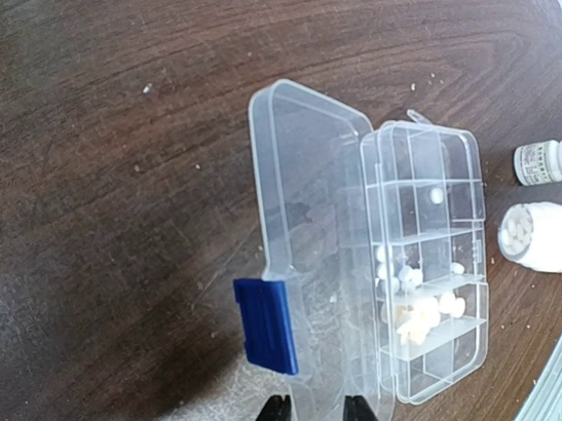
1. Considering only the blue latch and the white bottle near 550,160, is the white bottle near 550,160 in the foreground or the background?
the background
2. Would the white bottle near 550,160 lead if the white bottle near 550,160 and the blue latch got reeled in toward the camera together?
no
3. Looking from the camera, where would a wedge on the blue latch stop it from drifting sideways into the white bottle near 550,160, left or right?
right
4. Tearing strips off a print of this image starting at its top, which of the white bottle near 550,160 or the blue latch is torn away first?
the white bottle
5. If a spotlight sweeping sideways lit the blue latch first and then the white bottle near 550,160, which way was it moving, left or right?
right
